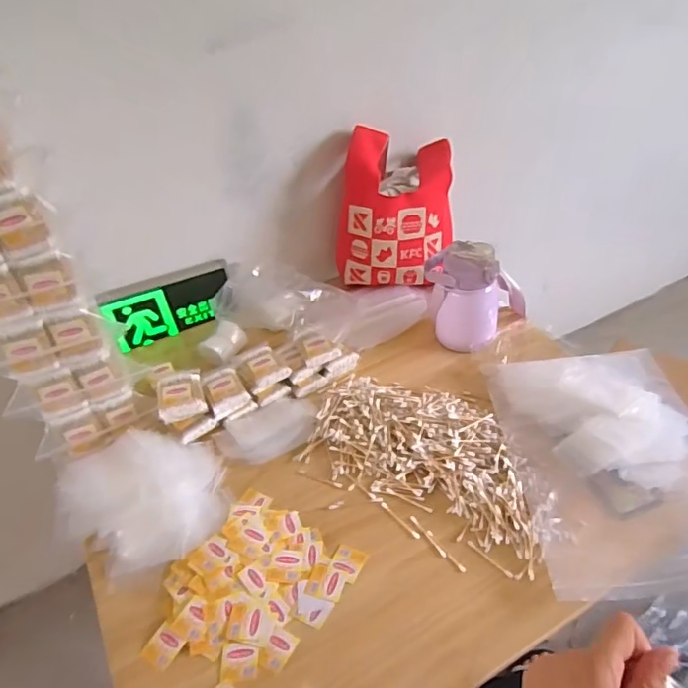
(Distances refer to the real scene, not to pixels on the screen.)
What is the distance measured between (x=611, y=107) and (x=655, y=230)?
414 millimetres

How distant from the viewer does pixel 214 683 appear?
0.58 metres

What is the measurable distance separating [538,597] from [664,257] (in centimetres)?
154.1

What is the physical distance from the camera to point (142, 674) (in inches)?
23.48

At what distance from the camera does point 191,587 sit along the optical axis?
0.66 meters

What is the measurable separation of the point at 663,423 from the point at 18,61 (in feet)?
3.17

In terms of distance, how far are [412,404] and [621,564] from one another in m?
0.35

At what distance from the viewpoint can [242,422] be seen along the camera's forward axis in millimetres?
850

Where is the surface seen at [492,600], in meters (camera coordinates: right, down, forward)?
(0.172, 0.296, 0.595)

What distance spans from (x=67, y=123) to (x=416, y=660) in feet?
2.76

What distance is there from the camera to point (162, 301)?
3.277ft

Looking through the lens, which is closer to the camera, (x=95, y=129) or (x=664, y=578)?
(x=664, y=578)

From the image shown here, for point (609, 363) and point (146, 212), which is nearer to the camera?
point (609, 363)

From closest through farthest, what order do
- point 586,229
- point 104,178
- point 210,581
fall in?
point 210,581 → point 104,178 → point 586,229

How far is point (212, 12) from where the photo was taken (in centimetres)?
87.7

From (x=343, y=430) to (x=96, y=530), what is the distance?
336mm

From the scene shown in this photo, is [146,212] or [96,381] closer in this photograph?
[96,381]

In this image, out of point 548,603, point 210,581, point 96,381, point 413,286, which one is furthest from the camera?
point 413,286

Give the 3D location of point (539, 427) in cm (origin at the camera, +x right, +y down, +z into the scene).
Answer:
(28.4, 12.2, 75.9)

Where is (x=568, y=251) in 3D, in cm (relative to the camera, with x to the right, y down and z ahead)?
(70.7, -28.3, 166.9)

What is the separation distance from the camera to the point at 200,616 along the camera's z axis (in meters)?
0.63

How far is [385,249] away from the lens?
1.00m

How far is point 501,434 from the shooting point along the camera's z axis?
0.75 meters
